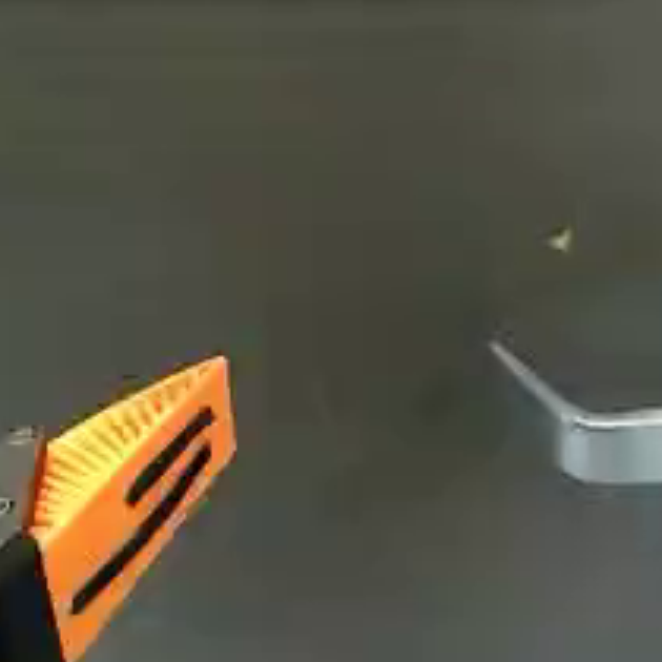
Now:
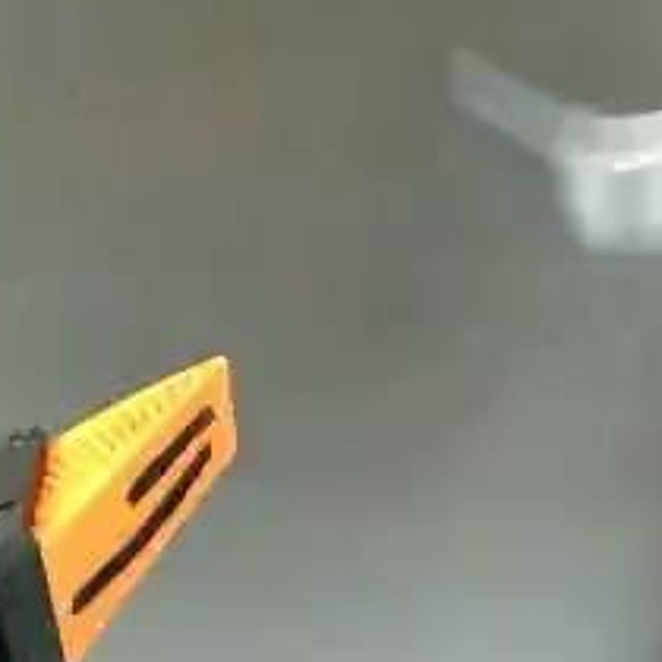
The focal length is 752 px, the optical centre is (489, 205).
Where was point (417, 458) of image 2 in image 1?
[457, 569]
